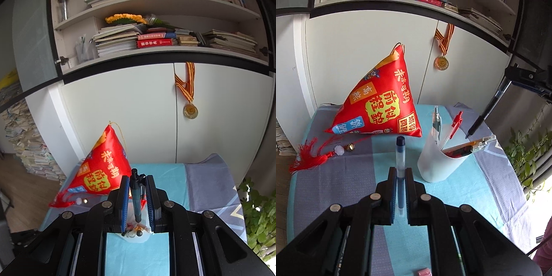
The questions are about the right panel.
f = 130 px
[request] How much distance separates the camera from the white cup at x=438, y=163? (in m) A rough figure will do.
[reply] 0.20 m
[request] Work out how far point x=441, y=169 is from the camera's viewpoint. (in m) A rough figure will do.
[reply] 0.21 m
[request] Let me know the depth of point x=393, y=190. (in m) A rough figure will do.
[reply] 0.09 m
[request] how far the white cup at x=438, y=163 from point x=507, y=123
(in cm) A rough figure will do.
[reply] 79 cm
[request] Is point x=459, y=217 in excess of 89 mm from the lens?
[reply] no
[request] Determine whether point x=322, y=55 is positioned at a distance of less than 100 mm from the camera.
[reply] no
